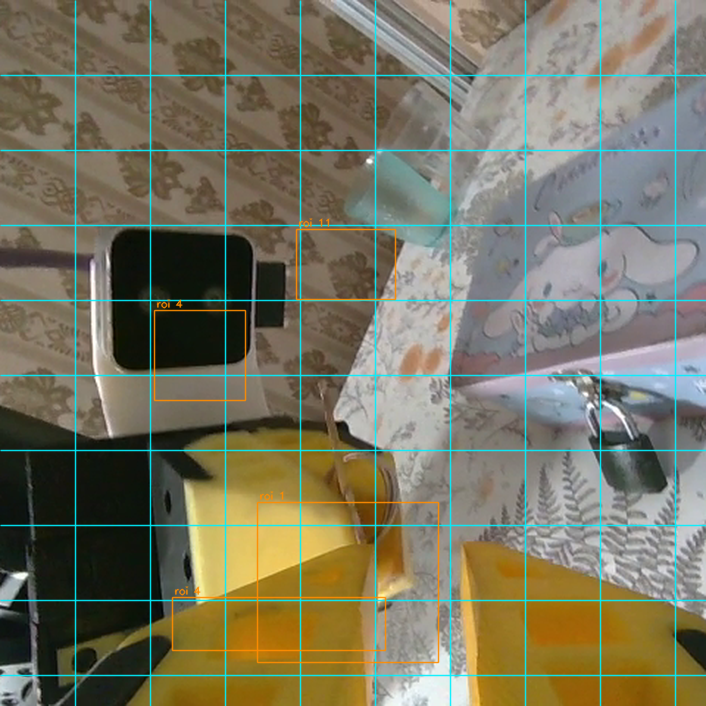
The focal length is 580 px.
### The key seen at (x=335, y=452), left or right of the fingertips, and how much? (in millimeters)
19 mm to the left

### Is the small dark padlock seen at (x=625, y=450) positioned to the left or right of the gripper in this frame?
right

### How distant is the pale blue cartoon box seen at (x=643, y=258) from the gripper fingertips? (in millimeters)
approx. 187 mm

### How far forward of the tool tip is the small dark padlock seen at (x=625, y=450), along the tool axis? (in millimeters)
approx. 151 mm

